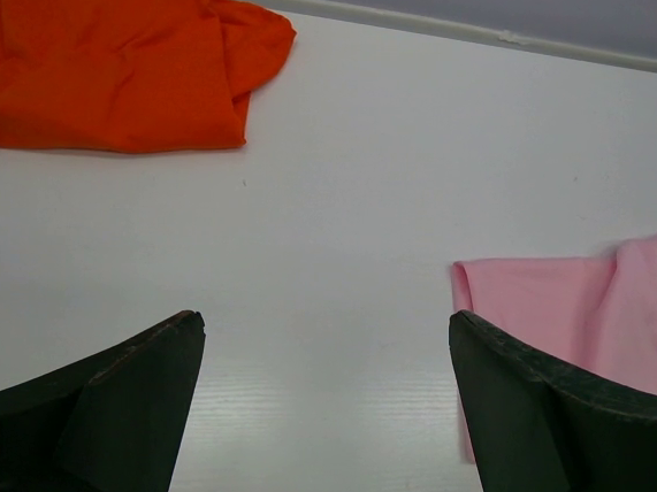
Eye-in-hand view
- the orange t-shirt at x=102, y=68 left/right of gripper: left
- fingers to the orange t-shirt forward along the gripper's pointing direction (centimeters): 33
